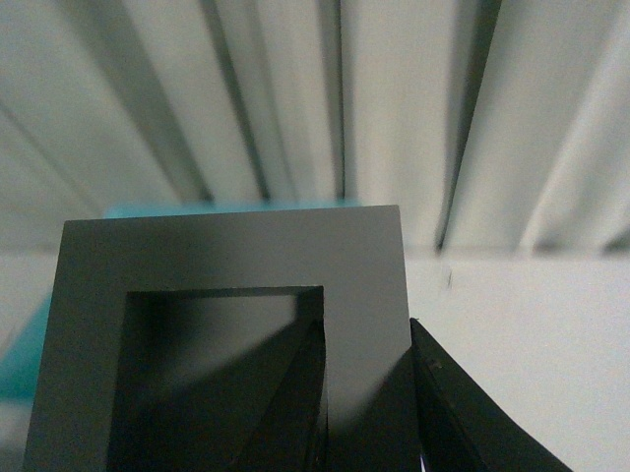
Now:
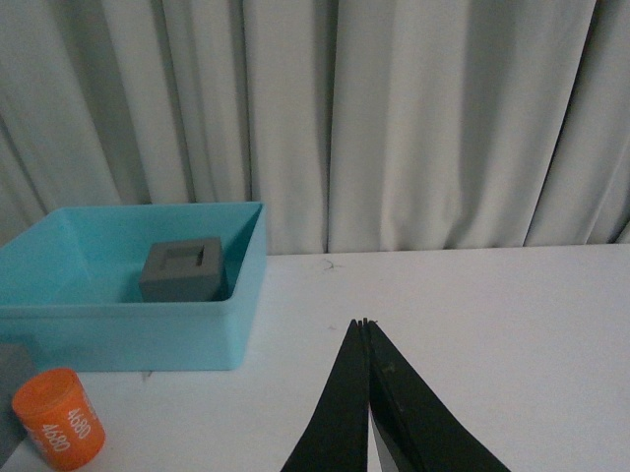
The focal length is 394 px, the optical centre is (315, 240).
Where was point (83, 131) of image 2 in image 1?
[111, 119]
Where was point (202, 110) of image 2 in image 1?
[272, 89]
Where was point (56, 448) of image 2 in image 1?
out of view
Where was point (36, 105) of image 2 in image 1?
[43, 91]
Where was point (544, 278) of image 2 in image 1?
out of view
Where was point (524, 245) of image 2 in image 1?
out of view
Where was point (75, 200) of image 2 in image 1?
[122, 195]
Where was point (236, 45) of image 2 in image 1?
out of view
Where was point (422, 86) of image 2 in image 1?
out of view
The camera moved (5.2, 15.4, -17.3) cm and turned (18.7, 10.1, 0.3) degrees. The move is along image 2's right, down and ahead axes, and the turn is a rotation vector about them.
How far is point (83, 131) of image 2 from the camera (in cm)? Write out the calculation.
Same point in image 1: (111, 119)
Lens distortion: small
With the camera's turn undone = (111, 119) rotated by (-18.7, -10.1, -0.3) degrees = (25, 247)
Parallax in y = 247 - 131 = 116 px
Pixels from centre = 247 - 240 = 7 px
Depth = (focal length * move down - pixels from centre * move ahead) / parallax = (394 * 15.4 - 7 * (-17.3)) / 116 = (6067.6 - (-121.1)) / 116 = 6188.7 / 116 = 53.4 cm
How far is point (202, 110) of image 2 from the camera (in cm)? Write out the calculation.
Same point in image 1: (272, 89)
Lens distortion: small
With the camera's turn undone = (272, 89) rotated by (-18.7, -10.1, -0.3) degrees = (204, 222)
Parallax in y = 222 - 110 = 112 px
Pixels from centre = 222 - 240 = -18 px
Depth = (focal length * move down - pixels from centre * move ahead) / parallax = (394 * 15.4 - (-18) * (-17.3)) / 112 = (6067.6 - 311.4) / 112 = 5756.2 / 112 = 51.4 cm
